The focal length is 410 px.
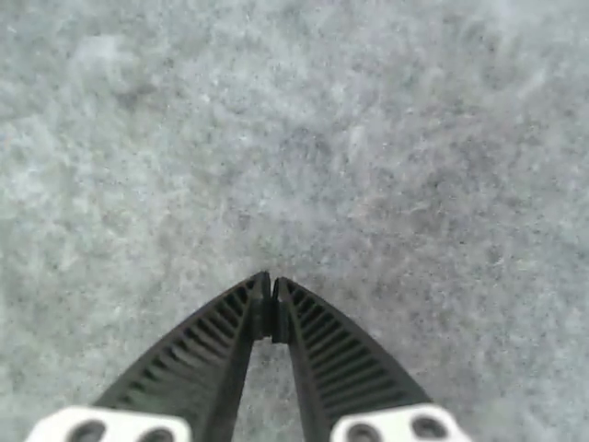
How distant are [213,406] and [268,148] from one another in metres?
0.09

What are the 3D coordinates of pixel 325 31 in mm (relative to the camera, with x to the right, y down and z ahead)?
(8, -67, 146)

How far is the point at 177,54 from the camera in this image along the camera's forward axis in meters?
0.14

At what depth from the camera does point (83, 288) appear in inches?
5.11

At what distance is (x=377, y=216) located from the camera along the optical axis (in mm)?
142

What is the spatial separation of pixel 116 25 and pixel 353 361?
12.9 centimetres

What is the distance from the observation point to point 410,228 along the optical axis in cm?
14.3

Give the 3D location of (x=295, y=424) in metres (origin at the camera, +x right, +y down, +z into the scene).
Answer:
(-0.002, 0.064, 0.132)

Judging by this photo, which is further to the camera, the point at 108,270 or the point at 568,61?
the point at 568,61

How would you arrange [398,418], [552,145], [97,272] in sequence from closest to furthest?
[398,418], [97,272], [552,145]

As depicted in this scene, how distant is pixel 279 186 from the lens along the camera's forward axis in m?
0.14

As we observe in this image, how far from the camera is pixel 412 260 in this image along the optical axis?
14.2 cm

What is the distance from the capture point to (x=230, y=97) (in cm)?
14.0

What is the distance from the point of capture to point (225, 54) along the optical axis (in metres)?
0.14

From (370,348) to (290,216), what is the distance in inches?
2.21

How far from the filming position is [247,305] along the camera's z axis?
4.34 inches

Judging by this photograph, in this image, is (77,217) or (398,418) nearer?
(398,418)

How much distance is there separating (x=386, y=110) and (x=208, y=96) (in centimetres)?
6.2

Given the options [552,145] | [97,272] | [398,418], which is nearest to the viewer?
[398,418]

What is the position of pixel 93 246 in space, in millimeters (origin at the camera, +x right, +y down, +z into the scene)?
(-66, 8, 131)

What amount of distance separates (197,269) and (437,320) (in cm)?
8.2

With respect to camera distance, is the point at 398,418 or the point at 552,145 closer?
the point at 398,418

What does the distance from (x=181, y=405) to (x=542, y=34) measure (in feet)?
0.56
